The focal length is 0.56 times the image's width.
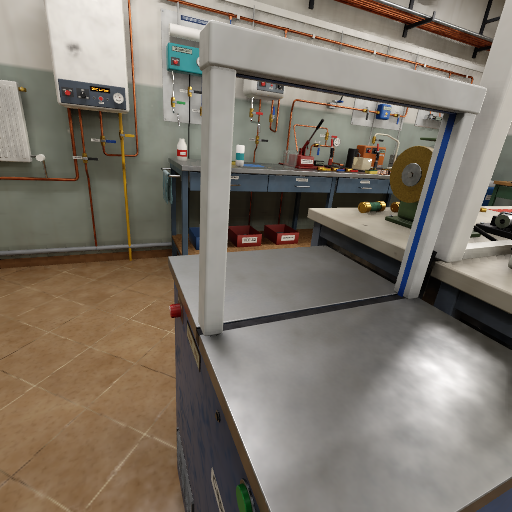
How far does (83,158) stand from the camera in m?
2.169

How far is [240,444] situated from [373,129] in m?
3.564

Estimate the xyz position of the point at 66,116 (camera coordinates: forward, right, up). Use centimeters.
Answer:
(215.7, -136.9, 100.7)

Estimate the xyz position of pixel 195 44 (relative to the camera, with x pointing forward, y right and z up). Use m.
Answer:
(2.297, -0.465, 1.627)

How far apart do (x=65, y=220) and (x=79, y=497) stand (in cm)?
203.3

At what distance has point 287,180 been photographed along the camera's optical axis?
7.792ft

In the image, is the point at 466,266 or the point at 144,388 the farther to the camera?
the point at 144,388

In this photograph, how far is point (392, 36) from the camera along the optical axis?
2927 millimetres

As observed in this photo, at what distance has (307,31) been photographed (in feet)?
8.522

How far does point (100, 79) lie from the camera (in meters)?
1.919

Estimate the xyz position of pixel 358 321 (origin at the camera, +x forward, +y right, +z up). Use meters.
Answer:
(0.516, 0.177, -0.113)

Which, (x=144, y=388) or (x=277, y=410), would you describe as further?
(x=144, y=388)

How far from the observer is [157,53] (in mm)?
2233

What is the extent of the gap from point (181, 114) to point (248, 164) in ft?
2.196

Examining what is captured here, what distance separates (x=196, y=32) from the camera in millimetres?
2201

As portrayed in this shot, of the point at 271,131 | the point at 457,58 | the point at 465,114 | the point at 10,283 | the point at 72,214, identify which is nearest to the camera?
the point at 465,114

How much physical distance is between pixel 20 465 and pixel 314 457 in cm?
124.8

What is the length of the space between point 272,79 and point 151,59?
239.7 cm

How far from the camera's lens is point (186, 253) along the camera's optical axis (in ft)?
7.467

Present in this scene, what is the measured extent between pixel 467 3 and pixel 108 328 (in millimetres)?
4556

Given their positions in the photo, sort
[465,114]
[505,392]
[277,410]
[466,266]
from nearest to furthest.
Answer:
[277,410]
[505,392]
[465,114]
[466,266]

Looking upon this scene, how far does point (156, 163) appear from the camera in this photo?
8.222ft

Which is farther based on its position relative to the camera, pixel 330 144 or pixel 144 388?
pixel 330 144
